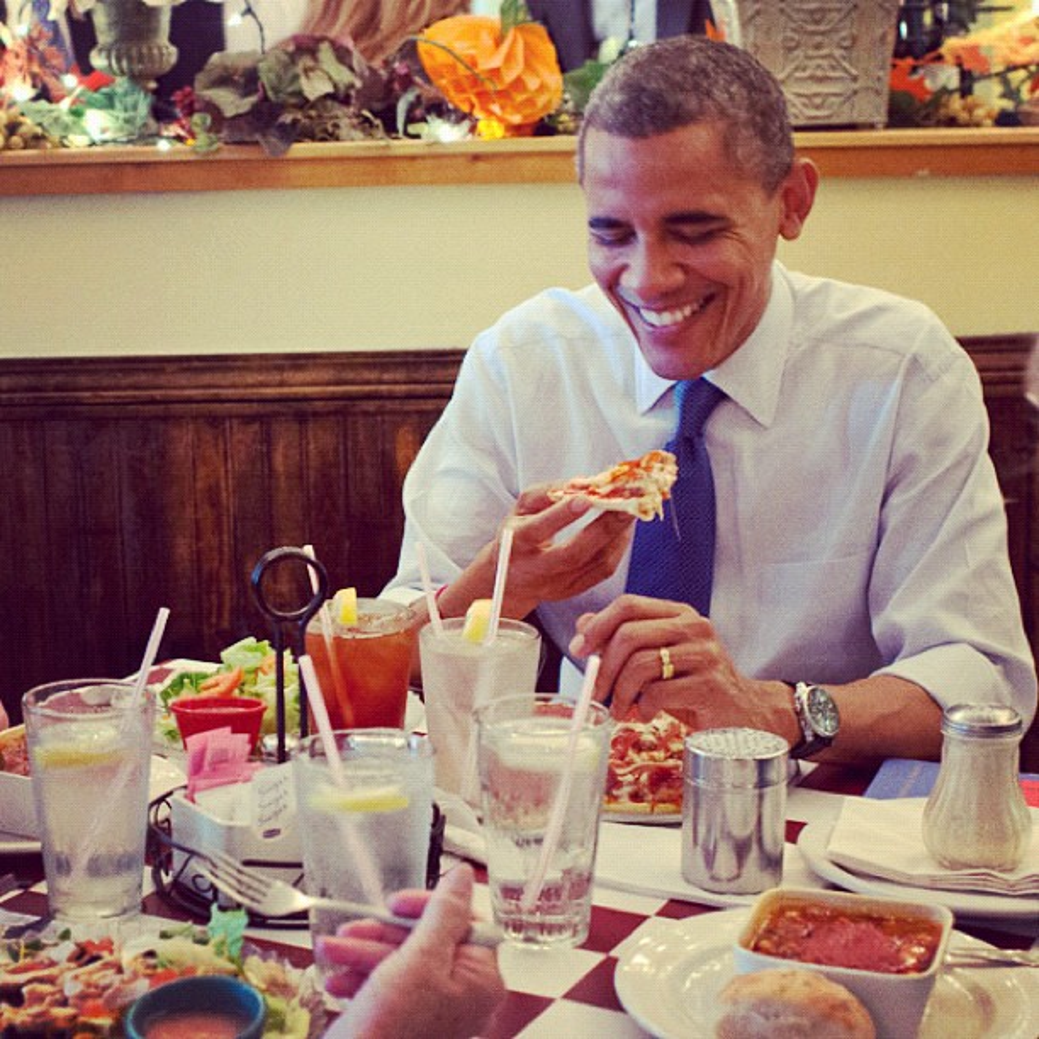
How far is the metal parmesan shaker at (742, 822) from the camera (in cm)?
132.2
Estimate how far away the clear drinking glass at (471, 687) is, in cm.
151.7
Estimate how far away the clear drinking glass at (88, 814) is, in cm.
127.9
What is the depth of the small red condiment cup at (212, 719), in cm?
165.6
